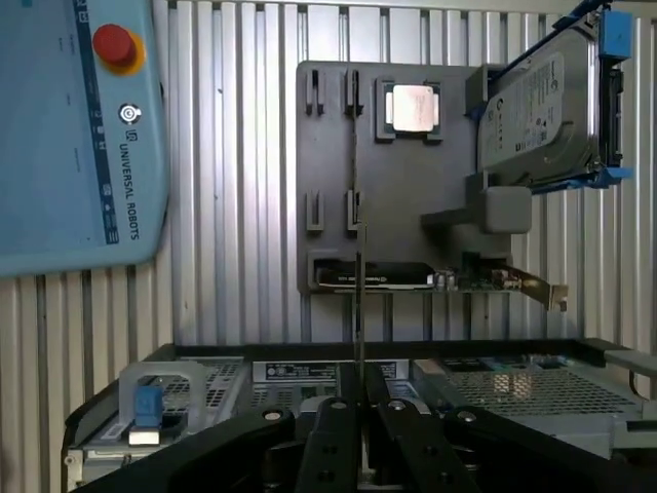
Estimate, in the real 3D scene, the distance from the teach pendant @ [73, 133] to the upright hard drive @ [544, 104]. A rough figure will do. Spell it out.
Three hundred sixty-seven millimetres.
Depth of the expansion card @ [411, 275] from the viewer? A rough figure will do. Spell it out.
Three hundred eleven millimetres.
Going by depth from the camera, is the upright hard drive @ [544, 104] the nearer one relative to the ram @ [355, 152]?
Yes.
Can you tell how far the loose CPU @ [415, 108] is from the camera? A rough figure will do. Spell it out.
Three hundred sixty-seven millimetres.
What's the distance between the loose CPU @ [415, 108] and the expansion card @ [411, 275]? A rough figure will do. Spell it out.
One hundred sixty millimetres.
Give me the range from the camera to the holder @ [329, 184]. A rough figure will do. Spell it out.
Three hundred seventy-five millimetres.
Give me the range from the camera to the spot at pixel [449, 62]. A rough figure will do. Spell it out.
Three hundred ninety-two millimetres.
